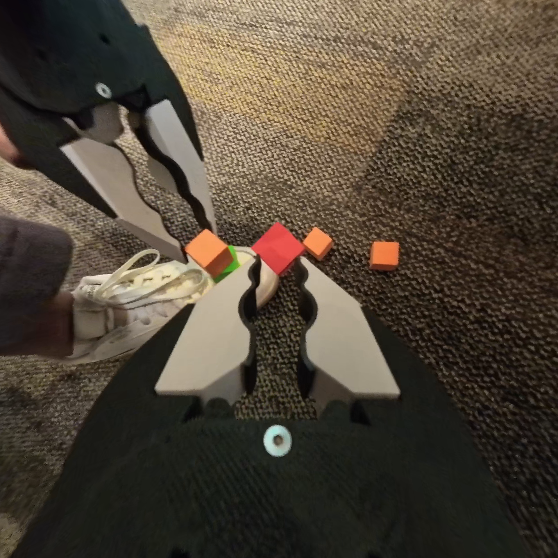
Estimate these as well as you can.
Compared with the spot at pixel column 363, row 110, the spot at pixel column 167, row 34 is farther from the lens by 115 millimetres.
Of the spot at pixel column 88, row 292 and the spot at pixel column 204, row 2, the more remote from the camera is the spot at pixel column 204, row 2.
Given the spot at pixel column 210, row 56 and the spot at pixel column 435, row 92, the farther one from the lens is the spot at pixel column 210, row 56.
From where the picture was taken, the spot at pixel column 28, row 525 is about 315 millimetres away.
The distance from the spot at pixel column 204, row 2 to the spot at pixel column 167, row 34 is 88 millimetres.
